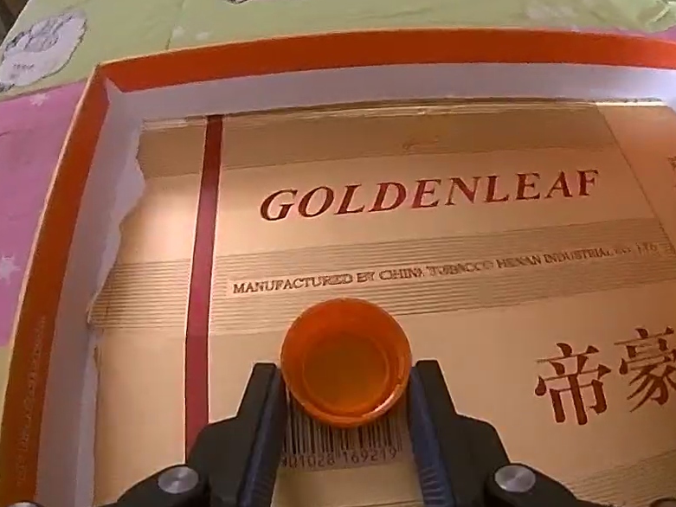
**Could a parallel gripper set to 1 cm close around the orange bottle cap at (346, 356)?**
no

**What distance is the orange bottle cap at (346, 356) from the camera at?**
12.4 cm

